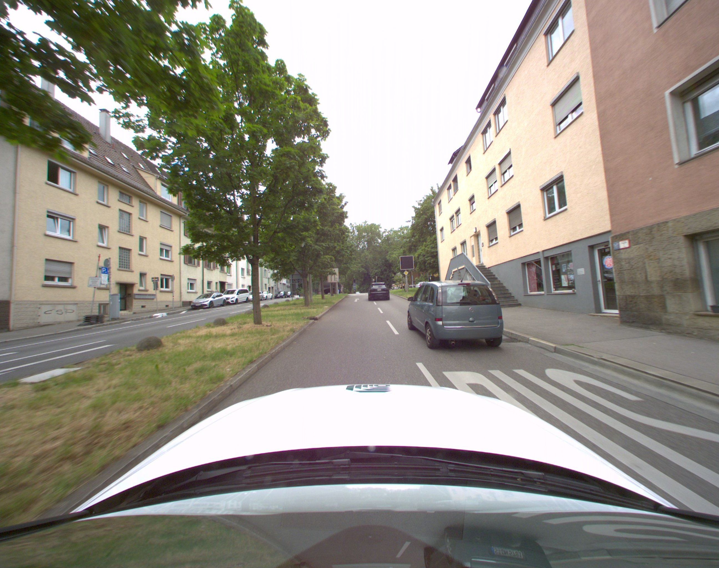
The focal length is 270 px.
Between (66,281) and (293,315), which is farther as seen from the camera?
(66,281)

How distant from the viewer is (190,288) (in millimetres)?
29963

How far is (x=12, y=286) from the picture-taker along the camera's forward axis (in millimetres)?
14183

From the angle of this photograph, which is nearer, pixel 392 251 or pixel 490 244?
pixel 490 244

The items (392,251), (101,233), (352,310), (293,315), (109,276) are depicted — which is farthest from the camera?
(392,251)

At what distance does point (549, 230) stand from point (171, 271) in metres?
30.5

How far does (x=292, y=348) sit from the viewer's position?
6.63m

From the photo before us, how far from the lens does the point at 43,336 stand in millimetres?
12641

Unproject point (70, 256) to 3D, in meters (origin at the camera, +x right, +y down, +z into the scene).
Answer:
(-18.68, -1.61, 17.07)

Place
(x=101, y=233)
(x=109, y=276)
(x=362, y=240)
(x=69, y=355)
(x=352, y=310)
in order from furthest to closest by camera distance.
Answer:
(x=362, y=240)
(x=101, y=233)
(x=109, y=276)
(x=352, y=310)
(x=69, y=355)

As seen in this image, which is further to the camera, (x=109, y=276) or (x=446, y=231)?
(x=446, y=231)

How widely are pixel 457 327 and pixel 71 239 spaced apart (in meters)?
24.3

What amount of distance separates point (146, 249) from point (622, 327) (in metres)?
30.5

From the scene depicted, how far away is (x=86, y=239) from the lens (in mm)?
18154

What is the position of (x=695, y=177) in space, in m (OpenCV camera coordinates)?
(6.40, -2.01, 5.20)

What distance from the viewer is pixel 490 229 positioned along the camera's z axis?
16.2 m

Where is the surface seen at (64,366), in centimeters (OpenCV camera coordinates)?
(-633, 175, 568)

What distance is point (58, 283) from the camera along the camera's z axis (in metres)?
16.5

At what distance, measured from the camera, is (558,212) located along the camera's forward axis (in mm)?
10010

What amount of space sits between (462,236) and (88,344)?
70.3 ft

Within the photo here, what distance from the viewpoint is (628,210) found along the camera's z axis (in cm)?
652

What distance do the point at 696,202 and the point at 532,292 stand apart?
7666 millimetres

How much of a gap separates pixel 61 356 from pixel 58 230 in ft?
52.1
